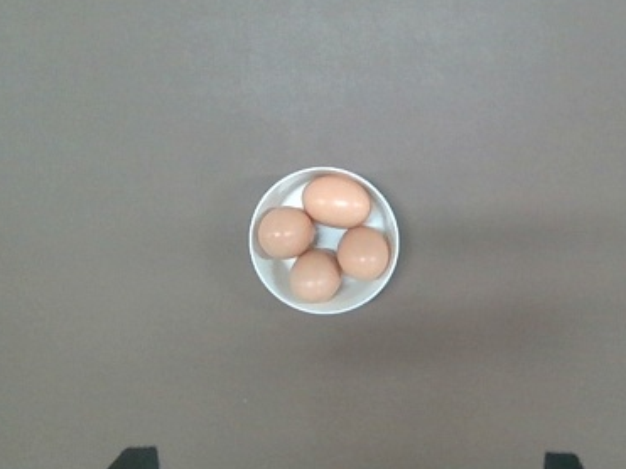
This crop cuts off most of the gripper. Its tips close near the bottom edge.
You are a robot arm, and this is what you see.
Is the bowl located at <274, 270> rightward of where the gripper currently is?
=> no
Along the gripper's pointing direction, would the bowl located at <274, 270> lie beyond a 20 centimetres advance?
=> yes
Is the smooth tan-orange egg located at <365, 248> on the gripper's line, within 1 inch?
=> yes
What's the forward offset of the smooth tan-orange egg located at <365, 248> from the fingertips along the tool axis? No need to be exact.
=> roughly 36 centimetres
